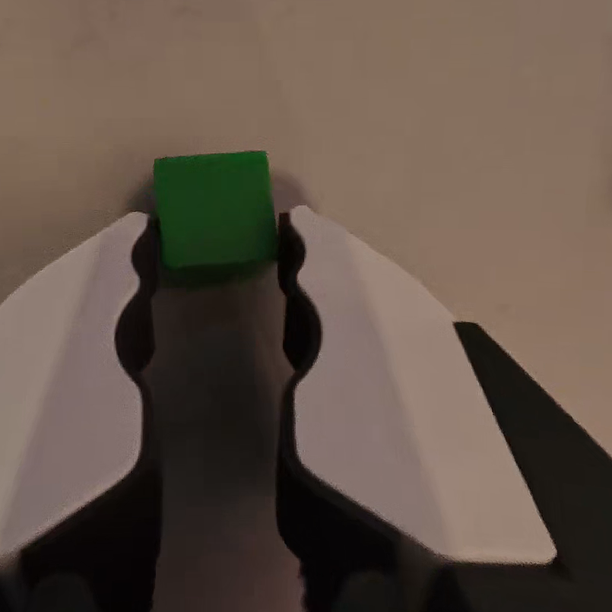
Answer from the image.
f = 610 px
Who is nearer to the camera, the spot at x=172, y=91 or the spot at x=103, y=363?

the spot at x=103, y=363

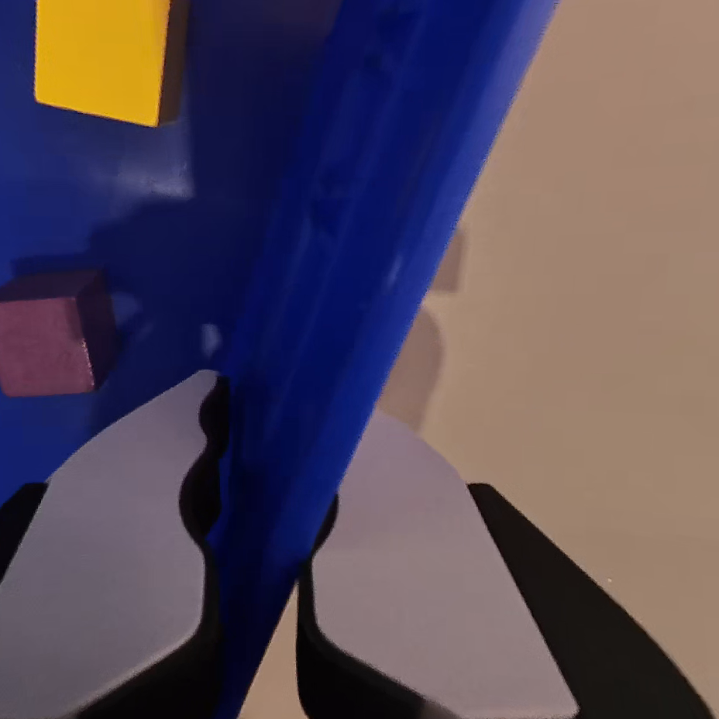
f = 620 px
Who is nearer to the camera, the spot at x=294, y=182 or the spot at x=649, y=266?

the spot at x=294, y=182

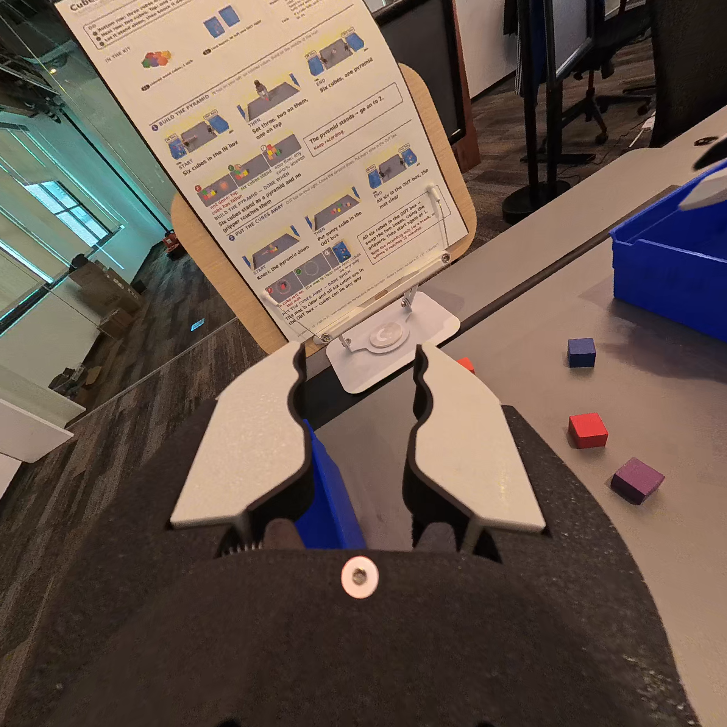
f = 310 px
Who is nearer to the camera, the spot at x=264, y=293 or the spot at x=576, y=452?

the spot at x=576, y=452

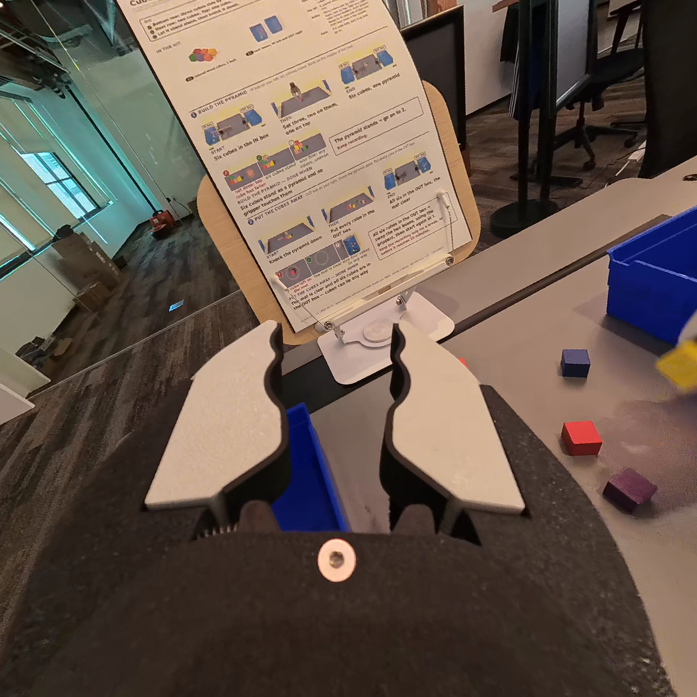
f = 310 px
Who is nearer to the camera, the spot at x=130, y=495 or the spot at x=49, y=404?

the spot at x=130, y=495

